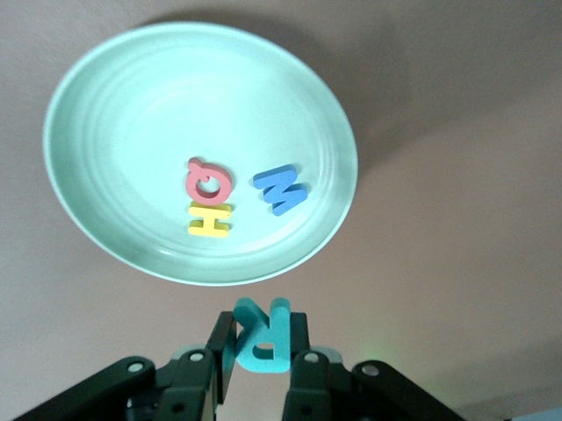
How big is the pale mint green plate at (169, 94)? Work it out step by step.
True span ≈ 19.0 cm
Edge pixels: (45, 154), (356, 154)
Span in pixels = 356 - 45 = 311 px
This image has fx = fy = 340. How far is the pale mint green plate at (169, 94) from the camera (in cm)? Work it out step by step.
Depth = focal length · true span / span in pixels = 340 · 19.0 / 311 = 20.8 cm
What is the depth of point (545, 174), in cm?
27.5
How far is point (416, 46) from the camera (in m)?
0.207
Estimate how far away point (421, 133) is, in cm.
24.4
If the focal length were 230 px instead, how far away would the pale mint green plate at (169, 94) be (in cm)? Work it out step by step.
Depth = focal length · true span / span in pixels = 230 · 19.0 / 311 = 14.1 cm
